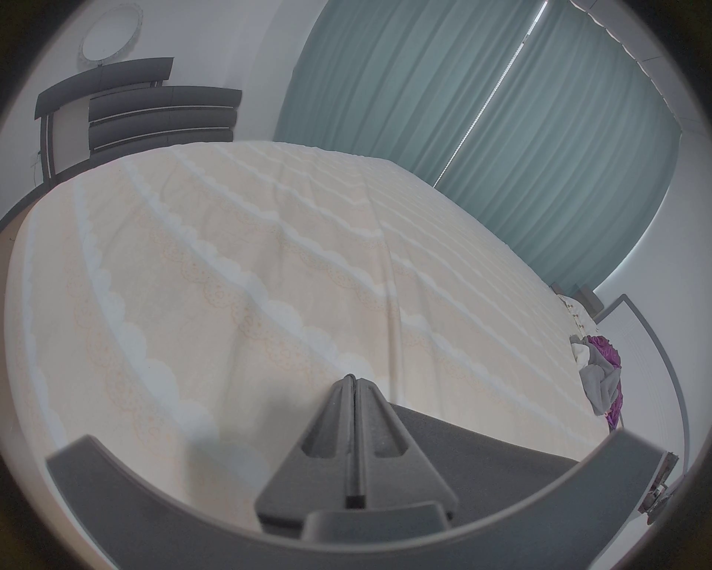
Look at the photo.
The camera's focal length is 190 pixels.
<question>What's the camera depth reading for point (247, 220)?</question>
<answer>0.165m</answer>
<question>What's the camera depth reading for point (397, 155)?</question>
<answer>1.278m</answer>
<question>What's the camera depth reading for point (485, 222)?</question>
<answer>1.233m</answer>
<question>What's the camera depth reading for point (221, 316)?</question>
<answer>0.098m</answer>
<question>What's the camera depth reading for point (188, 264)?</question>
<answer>0.109m</answer>
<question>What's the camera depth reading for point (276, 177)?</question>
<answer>0.253m</answer>
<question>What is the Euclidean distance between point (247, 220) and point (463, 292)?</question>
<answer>0.277m</answer>
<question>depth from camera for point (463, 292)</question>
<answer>0.248m</answer>
